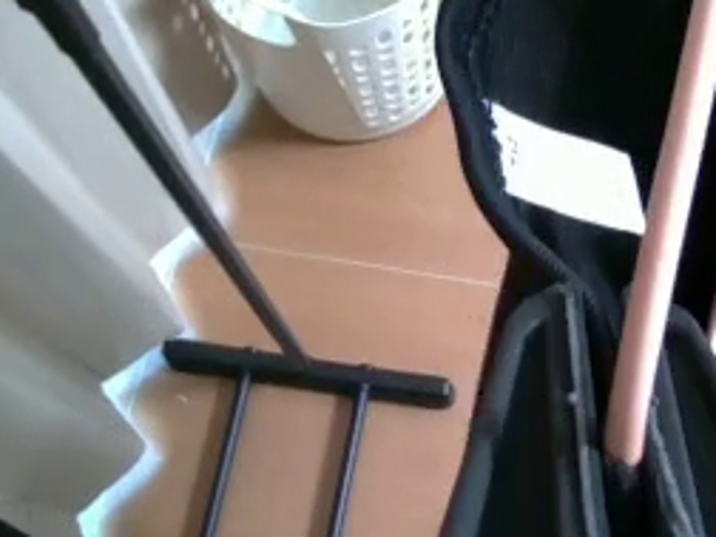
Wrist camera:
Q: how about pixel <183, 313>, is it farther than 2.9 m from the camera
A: Nope
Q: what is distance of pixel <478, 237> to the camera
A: 1.37 m
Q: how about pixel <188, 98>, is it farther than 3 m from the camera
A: Nope
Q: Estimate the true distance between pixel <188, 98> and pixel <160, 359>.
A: 0.37 m
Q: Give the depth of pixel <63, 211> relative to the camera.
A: 1.02 m
